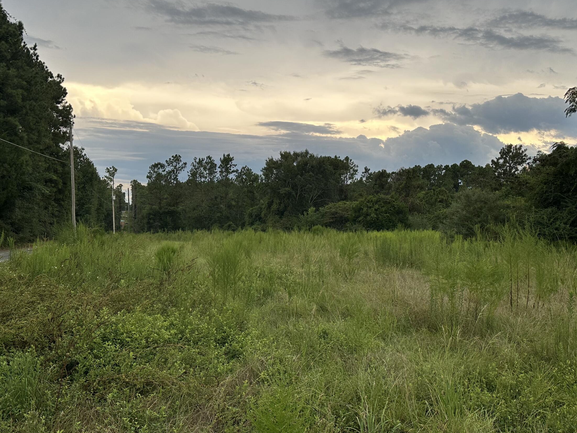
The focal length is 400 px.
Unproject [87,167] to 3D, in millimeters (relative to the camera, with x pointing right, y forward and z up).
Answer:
(-21804, 44099, 5270)

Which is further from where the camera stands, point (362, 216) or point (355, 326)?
point (362, 216)

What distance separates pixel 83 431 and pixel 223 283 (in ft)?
12.6

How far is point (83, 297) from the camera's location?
4792 mm

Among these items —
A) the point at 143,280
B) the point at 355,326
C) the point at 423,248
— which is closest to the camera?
the point at 355,326

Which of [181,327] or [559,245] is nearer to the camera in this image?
[181,327]

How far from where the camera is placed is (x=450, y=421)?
2686 mm

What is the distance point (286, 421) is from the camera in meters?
2.21

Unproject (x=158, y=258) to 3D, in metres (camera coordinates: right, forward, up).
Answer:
(-2.45, 7.54, -0.79)

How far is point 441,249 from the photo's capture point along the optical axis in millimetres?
8314

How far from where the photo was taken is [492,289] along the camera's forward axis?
16.0 feet

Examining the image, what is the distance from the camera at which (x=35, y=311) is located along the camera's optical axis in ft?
14.1

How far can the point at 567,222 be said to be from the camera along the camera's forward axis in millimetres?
12201

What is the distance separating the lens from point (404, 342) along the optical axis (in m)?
4.32

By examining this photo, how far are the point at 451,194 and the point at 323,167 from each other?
13.4 meters

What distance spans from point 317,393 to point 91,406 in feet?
5.70

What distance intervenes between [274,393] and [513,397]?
1.99 m

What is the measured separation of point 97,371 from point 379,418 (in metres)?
2.36

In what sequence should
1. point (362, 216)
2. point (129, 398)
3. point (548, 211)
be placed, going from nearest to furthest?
1. point (129, 398)
2. point (548, 211)
3. point (362, 216)

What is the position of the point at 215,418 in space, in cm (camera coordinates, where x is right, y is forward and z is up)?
(-52, 283, -145)

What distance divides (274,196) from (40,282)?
38.8 metres

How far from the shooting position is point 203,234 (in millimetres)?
17940

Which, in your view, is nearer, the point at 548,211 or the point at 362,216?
the point at 548,211
